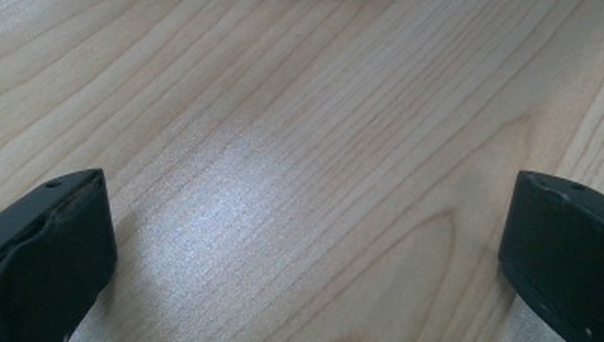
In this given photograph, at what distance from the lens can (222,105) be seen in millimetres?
116

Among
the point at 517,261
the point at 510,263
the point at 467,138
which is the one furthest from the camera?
the point at 467,138

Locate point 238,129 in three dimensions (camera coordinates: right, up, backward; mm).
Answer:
(-18, 12, -113)

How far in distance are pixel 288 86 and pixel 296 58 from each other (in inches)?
0.42

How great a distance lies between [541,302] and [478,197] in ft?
0.151

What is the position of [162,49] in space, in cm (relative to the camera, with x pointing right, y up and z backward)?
(-4.3, 3.7, -12.3)

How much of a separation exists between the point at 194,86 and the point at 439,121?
7.2 cm

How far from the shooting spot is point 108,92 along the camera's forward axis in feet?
0.378

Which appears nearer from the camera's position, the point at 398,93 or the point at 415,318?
the point at 415,318

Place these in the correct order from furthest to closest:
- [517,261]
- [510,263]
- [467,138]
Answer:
[467,138] → [510,263] → [517,261]

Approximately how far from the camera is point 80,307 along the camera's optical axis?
6.7cm

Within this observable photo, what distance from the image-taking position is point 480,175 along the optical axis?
0.365ft

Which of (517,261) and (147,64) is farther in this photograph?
(147,64)

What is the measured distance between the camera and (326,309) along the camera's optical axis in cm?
9.3

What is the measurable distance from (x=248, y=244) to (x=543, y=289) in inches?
2.43

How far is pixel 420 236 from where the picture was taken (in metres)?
0.102

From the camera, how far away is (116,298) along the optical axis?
0.298 feet

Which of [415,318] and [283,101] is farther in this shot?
[283,101]

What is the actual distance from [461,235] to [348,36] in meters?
0.069

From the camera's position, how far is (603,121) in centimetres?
12.2

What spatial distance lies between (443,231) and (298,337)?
1.77 inches

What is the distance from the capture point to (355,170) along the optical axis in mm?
109

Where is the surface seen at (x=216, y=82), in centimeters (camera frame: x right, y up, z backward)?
(-2.5, 2.6, -11.9)
